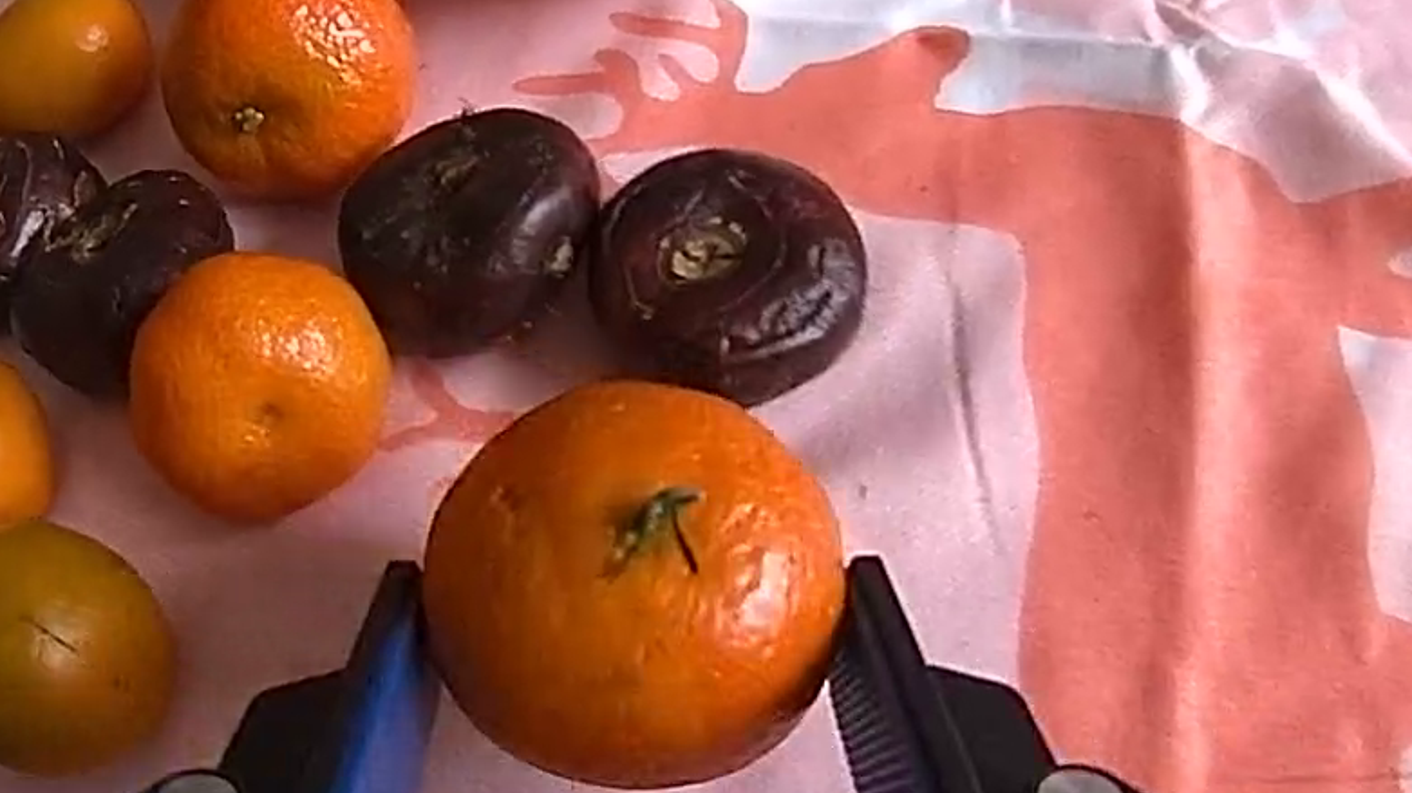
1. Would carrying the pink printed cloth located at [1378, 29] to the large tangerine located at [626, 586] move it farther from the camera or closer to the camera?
closer
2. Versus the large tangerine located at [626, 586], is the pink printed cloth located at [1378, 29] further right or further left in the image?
right
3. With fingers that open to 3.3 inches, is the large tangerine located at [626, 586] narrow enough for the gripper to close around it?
yes
